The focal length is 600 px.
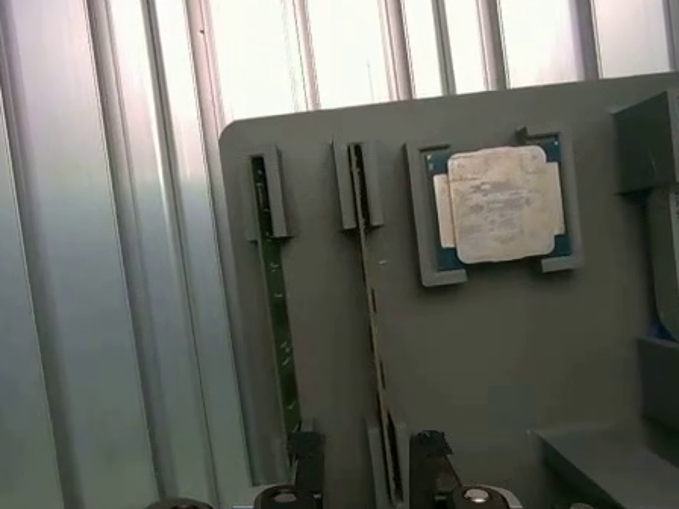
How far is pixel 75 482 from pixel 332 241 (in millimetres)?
150

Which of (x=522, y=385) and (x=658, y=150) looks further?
(x=522, y=385)

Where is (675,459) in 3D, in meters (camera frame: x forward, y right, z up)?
(0.247, 0.142, -0.087)

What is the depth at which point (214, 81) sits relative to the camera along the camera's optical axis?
0.249 meters

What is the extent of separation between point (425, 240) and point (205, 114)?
0.105 meters

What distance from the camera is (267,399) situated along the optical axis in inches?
9.71

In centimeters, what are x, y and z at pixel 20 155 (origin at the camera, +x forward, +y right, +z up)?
(24.8, -13.3, 4.1)

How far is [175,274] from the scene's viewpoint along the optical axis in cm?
25.0

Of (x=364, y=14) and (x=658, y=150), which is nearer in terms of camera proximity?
(x=658, y=150)

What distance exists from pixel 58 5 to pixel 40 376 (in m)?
0.155

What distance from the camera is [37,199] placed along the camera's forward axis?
24.8 cm

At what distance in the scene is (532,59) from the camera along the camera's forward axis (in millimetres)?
251

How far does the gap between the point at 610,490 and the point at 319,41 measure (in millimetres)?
200

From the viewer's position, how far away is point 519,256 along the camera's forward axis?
0.231 m

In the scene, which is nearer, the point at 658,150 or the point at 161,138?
the point at 658,150

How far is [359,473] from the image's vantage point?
0.794 ft

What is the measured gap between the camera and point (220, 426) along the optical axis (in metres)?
0.251

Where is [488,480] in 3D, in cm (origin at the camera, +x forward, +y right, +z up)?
(24.4, 6.2, -9.4)

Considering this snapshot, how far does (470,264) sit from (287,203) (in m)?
0.078

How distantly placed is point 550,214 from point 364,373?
97 mm

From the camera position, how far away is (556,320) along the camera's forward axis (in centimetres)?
24.4
